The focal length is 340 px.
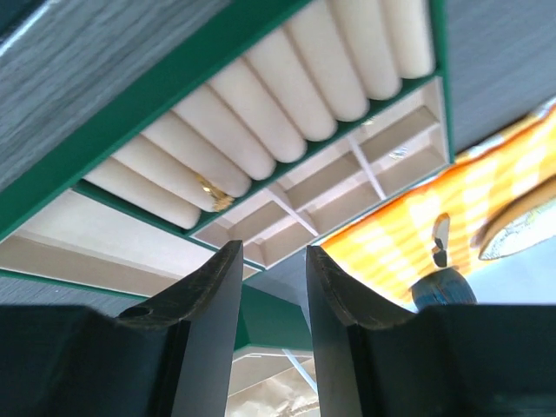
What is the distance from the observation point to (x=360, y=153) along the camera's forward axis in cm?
18.2

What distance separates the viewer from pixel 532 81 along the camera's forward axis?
0.697 feet

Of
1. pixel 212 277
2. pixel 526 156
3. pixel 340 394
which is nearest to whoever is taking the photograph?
pixel 340 394

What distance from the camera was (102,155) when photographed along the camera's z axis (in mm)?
123

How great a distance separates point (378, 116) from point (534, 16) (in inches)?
3.60

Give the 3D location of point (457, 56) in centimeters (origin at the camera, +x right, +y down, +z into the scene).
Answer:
(9.1, -7.8, 17.3)

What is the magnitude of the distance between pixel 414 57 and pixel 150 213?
136 mm

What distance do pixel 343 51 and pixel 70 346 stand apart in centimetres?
12.4

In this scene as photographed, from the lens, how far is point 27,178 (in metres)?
0.140

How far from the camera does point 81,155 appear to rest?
127mm

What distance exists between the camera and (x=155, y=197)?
0.499 feet

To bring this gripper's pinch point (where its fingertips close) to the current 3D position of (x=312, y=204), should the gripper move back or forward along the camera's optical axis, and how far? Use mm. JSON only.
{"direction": "forward", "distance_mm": 70}

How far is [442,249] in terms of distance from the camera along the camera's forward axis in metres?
0.432

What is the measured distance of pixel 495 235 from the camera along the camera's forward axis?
1.242 feet

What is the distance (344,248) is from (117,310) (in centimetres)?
19.8

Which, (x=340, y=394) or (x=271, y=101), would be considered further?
(x=271, y=101)

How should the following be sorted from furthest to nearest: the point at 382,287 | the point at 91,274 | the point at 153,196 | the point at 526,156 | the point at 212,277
1. the point at 382,287
2. the point at 526,156
3. the point at 91,274
4. the point at 153,196
5. the point at 212,277

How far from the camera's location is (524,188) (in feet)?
1.119

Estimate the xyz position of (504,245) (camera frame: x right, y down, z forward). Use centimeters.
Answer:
(31.5, 5.2, 47.1)

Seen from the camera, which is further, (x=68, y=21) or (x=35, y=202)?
(x=35, y=202)

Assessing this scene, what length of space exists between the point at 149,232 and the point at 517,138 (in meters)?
0.260

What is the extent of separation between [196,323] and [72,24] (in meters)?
0.101

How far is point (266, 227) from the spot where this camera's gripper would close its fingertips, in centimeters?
6.7

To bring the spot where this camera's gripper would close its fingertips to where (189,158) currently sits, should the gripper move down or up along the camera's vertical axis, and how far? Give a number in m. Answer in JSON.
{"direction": "up", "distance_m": 0.039}

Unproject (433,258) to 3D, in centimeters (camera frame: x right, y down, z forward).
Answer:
(20.7, 6.8, 45.5)

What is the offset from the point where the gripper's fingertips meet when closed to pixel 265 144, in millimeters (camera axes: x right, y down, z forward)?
(-3, -46, 3)

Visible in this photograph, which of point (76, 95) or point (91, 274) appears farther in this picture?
point (91, 274)
